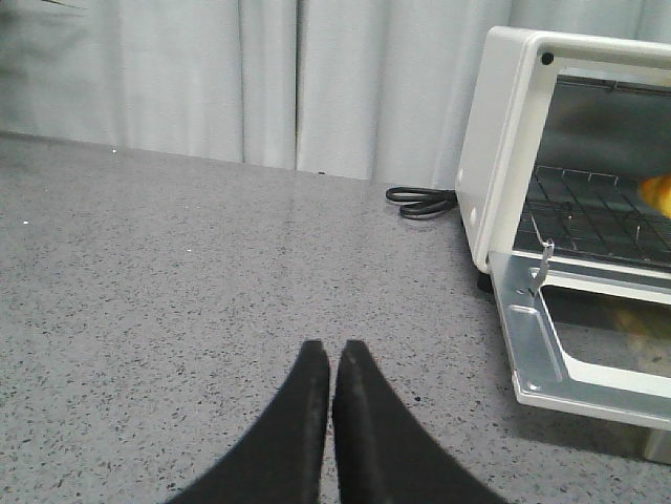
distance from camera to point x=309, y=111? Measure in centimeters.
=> 66 centimeters from the camera.
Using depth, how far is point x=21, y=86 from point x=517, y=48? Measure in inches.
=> I get 25 inches.
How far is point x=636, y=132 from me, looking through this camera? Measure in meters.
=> Looks like 0.50 meters.
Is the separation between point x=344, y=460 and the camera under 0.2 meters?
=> yes
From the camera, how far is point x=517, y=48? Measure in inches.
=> Approximately 15 inches.
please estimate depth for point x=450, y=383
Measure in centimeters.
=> It's roughly 32 centimeters from the lens.
